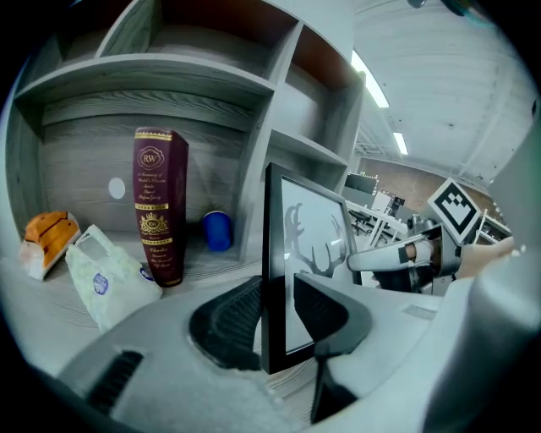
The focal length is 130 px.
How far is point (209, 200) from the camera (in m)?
0.30
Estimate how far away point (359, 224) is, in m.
3.15
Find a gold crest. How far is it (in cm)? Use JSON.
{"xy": [155, 221], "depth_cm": 12.0}
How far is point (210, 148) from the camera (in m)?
0.26
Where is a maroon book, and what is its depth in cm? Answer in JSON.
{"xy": [170, 183], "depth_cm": 12.9}
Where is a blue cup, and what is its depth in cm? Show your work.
Location: (216, 223)
Opposite edges: (204, 230), (230, 230)
Size in pixels = 230 - 204 = 26 px
True size ~ 5.9 cm
Depth = focal length * true size / size in pixels = 130 * 5.9 / 26 = 29.5 cm
